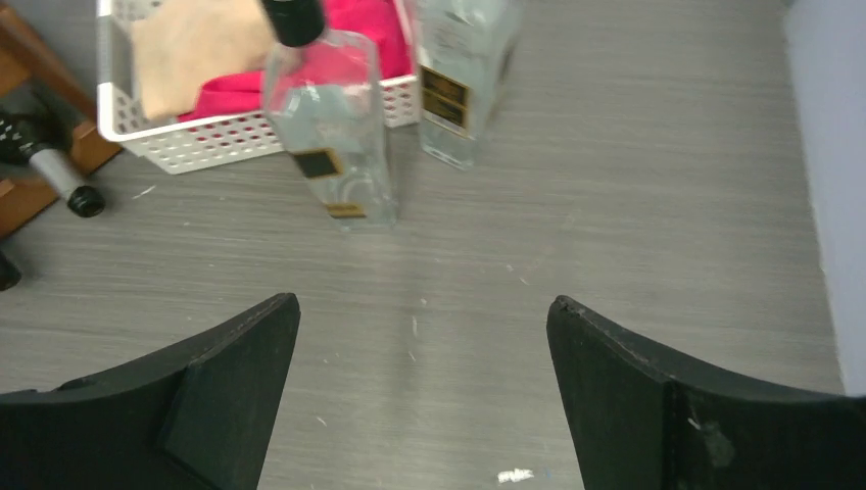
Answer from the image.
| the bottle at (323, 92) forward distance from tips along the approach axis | 5.6 in |
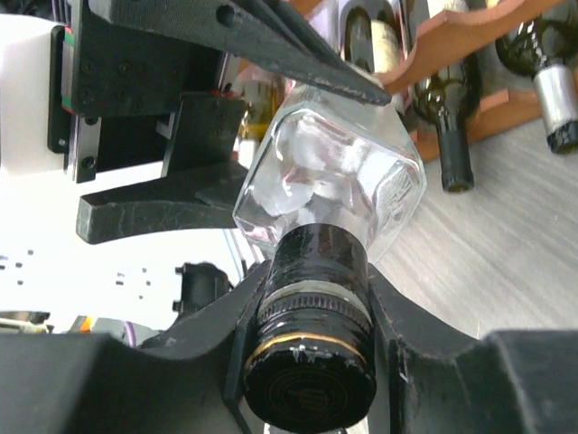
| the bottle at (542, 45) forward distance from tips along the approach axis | 9.5 in |
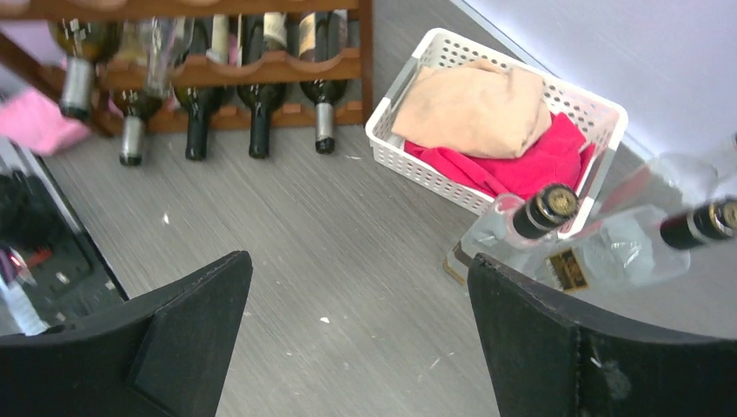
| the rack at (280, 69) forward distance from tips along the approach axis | 13.9 in |
